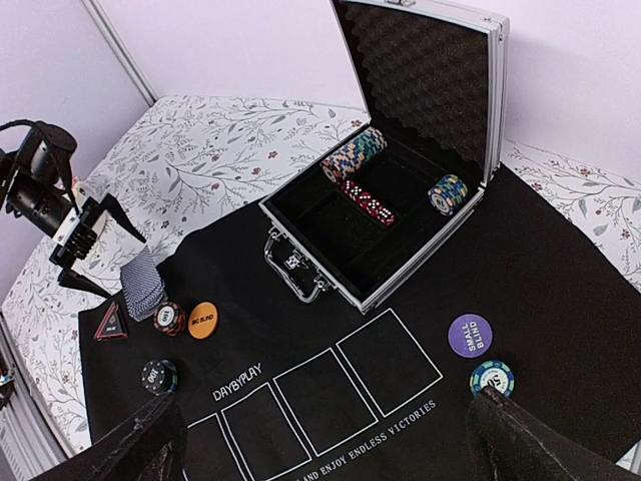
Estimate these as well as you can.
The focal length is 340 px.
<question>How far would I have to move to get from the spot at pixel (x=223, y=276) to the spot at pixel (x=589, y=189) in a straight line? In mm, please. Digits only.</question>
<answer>507</answer>
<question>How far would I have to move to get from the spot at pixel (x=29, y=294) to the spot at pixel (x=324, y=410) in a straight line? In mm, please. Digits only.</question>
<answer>675</answer>
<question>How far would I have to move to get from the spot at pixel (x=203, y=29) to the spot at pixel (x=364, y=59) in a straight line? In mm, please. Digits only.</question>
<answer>373</answer>
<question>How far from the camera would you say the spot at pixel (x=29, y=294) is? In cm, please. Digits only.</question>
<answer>54.1</answer>
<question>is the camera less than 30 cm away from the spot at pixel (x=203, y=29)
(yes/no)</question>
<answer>no</answer>
